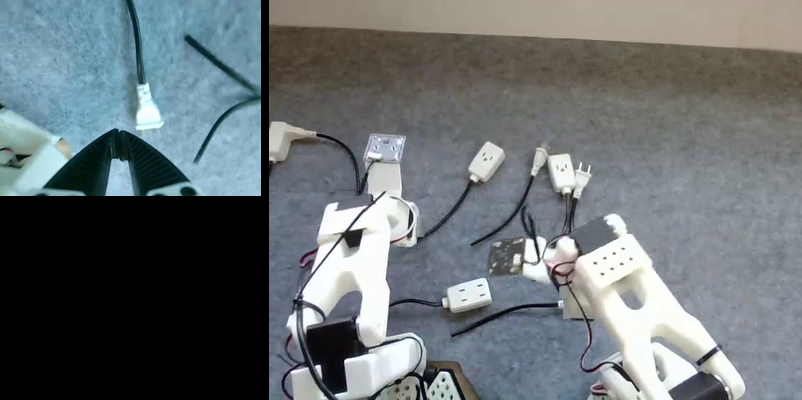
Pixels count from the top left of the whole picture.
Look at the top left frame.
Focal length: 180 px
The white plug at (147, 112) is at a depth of 15.0 centimeters.
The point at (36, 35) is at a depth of 13.6 centimeters.
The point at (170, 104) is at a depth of 15.4 centimeters.
